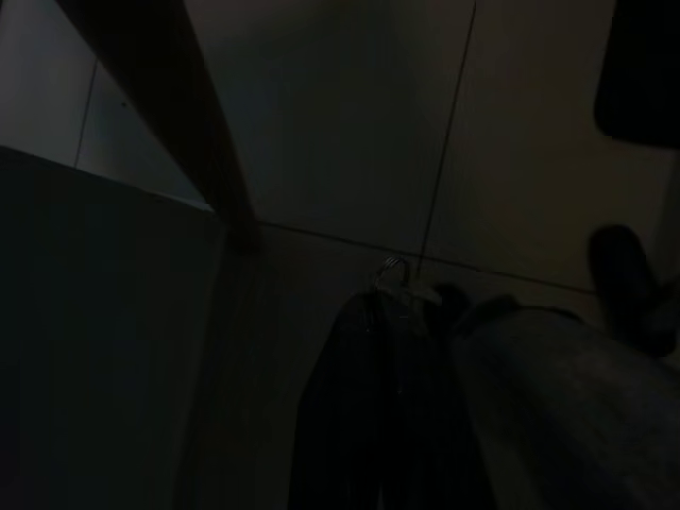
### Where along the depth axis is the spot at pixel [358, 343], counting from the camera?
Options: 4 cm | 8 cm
8 cm

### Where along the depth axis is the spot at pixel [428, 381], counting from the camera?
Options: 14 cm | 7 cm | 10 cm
7 cm

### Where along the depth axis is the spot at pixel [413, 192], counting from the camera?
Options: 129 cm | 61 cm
61 cm

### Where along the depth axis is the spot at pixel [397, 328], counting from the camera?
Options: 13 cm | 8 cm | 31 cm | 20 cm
8 cm

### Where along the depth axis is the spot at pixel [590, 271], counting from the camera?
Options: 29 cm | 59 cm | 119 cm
59 cm

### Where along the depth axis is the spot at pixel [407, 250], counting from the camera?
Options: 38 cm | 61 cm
61 cm

